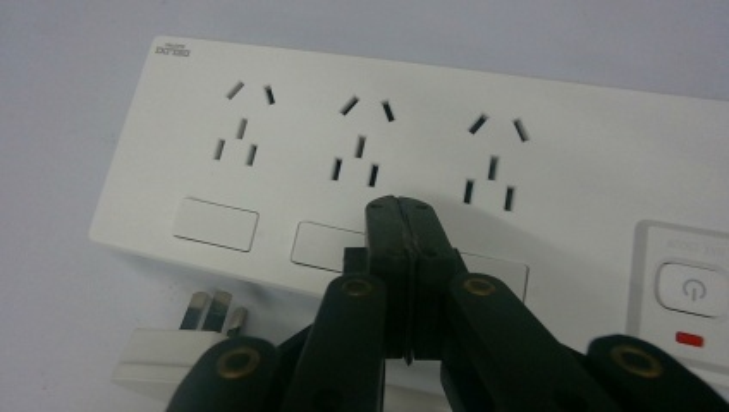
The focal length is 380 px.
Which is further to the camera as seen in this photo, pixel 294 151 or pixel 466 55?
pixel 466 55

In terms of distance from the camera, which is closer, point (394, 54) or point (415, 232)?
point (415, 232)

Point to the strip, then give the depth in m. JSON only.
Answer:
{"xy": [559, 155], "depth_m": 0.118}

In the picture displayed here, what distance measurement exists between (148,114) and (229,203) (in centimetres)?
5.0

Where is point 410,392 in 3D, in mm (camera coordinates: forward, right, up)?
(120, 15, -60)

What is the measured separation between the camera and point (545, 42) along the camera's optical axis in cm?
15.1

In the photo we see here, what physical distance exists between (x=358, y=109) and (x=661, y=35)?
123mm

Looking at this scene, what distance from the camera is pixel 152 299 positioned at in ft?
0.500

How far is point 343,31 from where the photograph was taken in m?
0.165

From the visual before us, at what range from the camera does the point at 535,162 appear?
118mm

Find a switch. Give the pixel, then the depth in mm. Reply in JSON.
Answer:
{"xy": [688, 289], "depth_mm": 104}

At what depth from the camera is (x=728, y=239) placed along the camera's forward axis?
0.106m

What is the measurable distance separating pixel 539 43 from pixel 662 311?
4.25 inches

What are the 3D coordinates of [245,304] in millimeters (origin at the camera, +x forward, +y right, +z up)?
(146, -47, -39)

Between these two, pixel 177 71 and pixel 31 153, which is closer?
pixel 177 71

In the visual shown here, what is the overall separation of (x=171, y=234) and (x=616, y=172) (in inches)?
5.81

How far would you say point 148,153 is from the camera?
0.138m

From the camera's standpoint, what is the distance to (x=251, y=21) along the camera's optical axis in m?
0.173

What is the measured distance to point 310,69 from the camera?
0.446 feet
